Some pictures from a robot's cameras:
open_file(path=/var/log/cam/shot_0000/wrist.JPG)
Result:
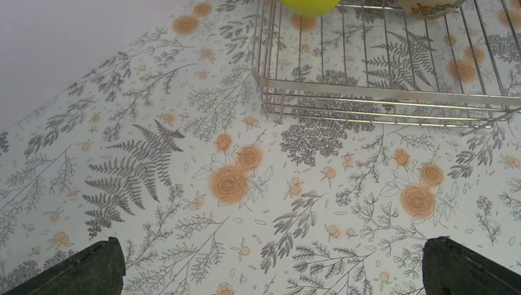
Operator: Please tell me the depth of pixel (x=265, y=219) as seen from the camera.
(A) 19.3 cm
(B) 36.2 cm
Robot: B
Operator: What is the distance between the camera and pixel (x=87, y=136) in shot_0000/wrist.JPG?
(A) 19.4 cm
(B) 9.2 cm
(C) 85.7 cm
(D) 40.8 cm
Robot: D
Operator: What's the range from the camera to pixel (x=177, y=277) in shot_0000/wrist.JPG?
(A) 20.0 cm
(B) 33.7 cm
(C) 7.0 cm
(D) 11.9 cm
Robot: B
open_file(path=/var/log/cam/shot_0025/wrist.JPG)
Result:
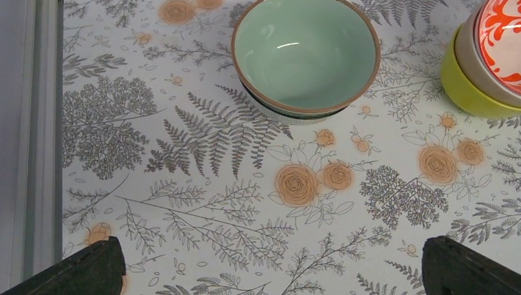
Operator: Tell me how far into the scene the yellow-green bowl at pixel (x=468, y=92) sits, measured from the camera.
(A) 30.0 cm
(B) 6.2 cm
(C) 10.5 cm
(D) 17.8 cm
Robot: A
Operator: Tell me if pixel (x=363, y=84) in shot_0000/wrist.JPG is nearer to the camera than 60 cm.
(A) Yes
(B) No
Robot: A
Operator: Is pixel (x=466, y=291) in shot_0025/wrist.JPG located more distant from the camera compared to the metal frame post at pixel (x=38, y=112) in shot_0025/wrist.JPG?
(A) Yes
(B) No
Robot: B
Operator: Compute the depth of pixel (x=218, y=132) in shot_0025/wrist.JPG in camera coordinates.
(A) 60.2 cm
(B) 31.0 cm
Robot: B
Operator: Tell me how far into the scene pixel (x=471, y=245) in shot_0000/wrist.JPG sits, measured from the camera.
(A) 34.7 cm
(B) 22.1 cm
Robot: A
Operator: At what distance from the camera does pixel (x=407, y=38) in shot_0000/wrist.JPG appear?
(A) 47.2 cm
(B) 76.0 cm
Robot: A
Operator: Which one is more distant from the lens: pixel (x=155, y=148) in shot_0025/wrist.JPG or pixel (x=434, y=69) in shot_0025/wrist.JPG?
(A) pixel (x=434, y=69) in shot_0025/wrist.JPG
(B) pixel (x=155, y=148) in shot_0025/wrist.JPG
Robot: A
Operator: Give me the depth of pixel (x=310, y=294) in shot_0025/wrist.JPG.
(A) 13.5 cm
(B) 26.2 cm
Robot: B
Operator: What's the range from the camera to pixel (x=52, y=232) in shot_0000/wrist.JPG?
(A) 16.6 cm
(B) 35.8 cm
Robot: B
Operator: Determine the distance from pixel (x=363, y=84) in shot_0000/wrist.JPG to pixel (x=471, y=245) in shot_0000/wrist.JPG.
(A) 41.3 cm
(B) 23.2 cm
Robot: B
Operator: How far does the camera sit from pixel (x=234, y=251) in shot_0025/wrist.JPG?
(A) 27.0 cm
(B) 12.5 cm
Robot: A
